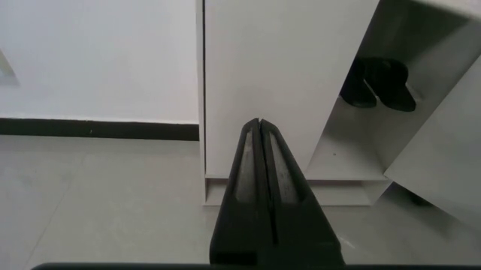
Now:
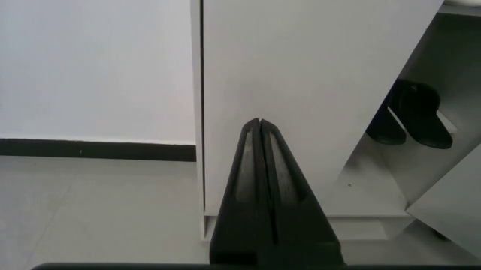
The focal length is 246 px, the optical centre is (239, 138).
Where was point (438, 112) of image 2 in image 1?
[406, 84]
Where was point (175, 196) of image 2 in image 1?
[178, 169]
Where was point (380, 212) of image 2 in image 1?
[361, 176]
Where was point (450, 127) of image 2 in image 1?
[415, 94]
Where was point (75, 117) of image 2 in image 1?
[87, 98]
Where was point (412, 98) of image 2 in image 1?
[385, 73]
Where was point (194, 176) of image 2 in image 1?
[197, 154]
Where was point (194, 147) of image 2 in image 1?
[196, 127]
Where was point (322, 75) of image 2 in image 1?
[301, 40]
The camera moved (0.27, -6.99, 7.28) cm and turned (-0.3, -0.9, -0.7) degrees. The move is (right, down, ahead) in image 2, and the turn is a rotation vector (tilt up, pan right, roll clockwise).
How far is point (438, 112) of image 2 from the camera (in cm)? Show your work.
In image 1: (406, 84)
Lens distortion: small
Corrected for the turn = (406, 84) rotated by (0.3, 0.9, 0.7) degrees = (413, 84)
Parallax in y = 84 - 112 = -28 px
Pixels from centre = 84 - 138 = -54 px
Depth = (focal length × move down - pixels from centre × move ahead) / parallax = (246 × (-6.99) - (-54) × 7.28) / (-28) = (-1719.54 - (-393.12)) / (-28) = -1326.42 / (-28) = 47.4 cm
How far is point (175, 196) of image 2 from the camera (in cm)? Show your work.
In image 1: (178, 169)
Lens distortion: small
Corrected for the turn = (178, 169) rotated by (0.3, 0.9, 0.7) degrees = (182, 167)
Parallax in y = 167 - 196 = -29 px
Pixels from centre = 167 - 138 = 29 px
Depth = (focal length × move down - pixels from centre × move ahead) / parallax = (246 × (-6.99) - 29 × 7.28) / (-29) = (-1719.54 - 211.12) / (-29) = -1930.66 / (-29) = 66.6 cm
